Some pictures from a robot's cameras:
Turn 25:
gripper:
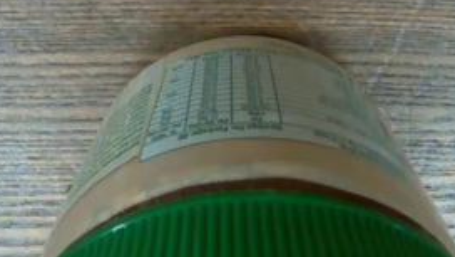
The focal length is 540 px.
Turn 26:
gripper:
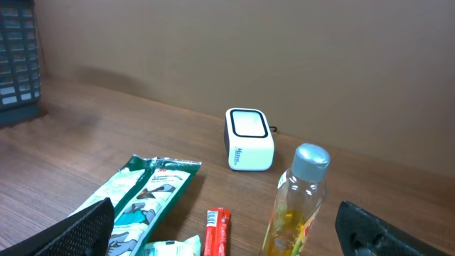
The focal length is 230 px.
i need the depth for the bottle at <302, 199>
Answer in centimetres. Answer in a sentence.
That's 20.7 cm.
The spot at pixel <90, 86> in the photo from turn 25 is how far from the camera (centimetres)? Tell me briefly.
Somewhere near 12.3 cm.
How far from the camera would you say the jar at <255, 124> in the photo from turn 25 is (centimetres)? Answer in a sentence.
It's about 7.9 cm away.
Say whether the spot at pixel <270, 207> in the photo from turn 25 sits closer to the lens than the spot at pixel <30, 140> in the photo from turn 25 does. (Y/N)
Y
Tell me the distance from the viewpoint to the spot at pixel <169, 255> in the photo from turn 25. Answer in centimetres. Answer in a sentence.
The depth is 6.1 cm.
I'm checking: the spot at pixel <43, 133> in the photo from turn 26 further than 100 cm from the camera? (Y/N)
N
